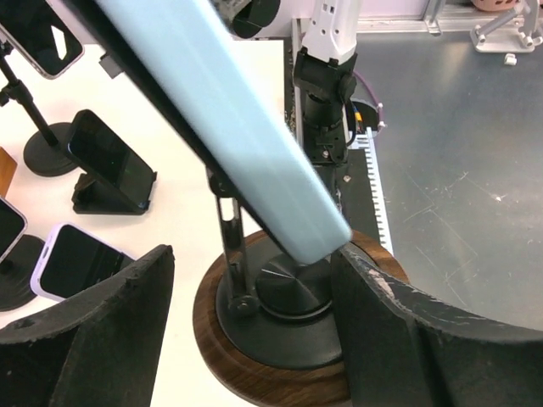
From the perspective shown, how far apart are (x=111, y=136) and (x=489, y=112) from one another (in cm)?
62.8

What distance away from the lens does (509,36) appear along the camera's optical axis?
2.470 ft

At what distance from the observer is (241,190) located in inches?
2.39

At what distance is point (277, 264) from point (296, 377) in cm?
4.1

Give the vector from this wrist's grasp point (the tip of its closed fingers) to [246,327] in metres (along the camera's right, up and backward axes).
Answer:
(0.000, -0.026, 0.017)

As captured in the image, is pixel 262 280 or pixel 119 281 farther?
pixel 262 280

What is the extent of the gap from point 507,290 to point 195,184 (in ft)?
1.514

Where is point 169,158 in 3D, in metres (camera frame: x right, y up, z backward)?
(-0.172, 0.076, -0.608)

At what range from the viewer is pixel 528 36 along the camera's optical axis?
742 millimetres

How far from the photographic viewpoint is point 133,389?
96 mm

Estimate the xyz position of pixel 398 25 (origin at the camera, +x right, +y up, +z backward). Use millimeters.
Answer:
(270, 379, -791)

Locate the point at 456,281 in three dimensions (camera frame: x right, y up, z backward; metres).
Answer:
(0.243, -0.104, -0.493)

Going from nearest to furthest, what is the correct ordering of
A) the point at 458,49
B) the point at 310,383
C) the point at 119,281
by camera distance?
the point at 119,281
the point at 310,383
the point at 458,49

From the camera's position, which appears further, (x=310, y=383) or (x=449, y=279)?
(x=449, y=279)

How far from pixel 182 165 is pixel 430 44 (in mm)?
562

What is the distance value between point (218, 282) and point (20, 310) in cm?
46.9

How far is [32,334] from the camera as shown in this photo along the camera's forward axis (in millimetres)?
60

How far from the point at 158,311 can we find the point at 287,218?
78mm

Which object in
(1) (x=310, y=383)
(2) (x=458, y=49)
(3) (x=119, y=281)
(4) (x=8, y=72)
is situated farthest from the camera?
(2) (x=458, y=49)

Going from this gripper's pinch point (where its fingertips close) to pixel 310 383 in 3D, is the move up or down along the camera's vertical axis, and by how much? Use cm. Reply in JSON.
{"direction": "down", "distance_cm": 4.0}

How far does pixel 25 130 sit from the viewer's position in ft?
2.117

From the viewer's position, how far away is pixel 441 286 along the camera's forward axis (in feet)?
1.608

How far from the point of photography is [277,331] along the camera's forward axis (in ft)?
0.423

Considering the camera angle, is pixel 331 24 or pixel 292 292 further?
pixel 331 24

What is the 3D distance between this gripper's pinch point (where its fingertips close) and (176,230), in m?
0.410

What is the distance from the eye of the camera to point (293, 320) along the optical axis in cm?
12.9

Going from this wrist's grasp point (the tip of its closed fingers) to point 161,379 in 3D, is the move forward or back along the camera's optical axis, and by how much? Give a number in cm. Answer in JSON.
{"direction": "forward", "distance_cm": 28.3}
